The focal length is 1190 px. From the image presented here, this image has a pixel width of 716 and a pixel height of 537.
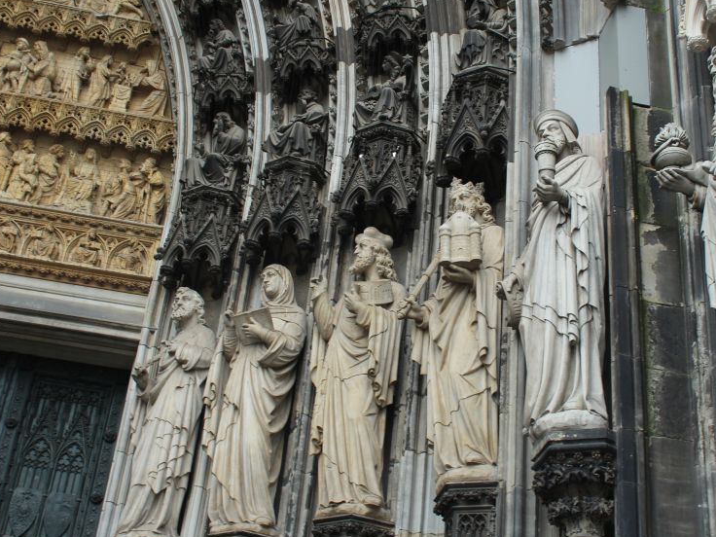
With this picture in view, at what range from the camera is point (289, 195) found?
9292 millimetres

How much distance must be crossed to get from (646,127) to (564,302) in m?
1.30

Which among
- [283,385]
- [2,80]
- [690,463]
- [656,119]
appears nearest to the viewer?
[690,463]

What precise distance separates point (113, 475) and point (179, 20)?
461cm

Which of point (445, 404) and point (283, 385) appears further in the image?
point (283, 385)

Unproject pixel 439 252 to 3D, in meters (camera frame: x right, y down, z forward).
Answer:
(0.53, -0.10, 7.72)

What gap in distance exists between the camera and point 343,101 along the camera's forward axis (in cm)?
974

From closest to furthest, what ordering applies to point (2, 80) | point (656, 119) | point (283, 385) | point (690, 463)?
point (690, 463) → point (656, 119) → point (283, 385) → point (2, 80)

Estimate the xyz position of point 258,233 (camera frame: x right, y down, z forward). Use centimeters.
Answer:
(-78, -27, 934)

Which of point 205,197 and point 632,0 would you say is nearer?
point 632,0

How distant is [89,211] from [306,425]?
12.9ft

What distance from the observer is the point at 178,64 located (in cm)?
1144

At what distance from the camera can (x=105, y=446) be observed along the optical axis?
1058 cm

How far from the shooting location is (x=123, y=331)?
1067 centimetres

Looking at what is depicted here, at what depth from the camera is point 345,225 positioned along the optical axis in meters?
8.97

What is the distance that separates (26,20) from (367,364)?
6.10 meters

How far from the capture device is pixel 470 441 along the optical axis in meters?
7.00

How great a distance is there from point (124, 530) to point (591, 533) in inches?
159

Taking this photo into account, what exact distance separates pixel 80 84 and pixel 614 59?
646cm

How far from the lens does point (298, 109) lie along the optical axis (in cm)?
1017

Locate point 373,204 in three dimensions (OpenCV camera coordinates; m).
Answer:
(0.11, -0.47, 8.74)

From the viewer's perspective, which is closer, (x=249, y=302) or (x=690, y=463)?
(x=690, y=463)

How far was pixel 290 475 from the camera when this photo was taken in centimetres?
837
